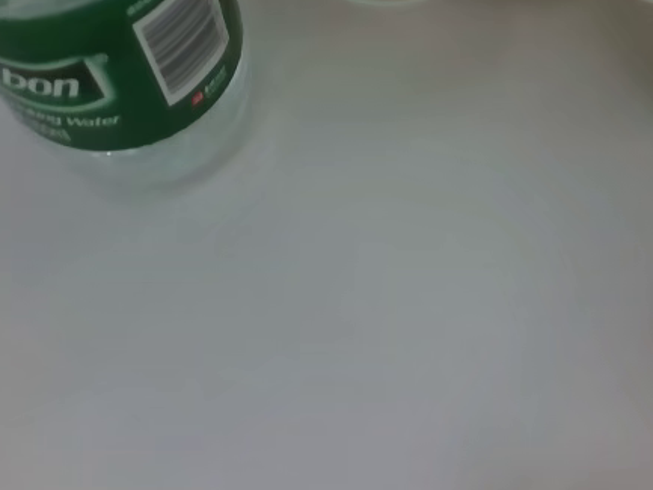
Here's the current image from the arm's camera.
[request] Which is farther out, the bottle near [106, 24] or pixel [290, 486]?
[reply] My answer is pixel [290, 486].
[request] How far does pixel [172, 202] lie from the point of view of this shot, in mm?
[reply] That's 228 mm.
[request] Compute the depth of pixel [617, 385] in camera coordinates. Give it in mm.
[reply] I'd estimate 207 mm.
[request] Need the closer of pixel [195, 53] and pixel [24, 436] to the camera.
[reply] Pixel [195, 53] is the nearer one.
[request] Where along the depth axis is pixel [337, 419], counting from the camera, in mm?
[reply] Around 208 mm.
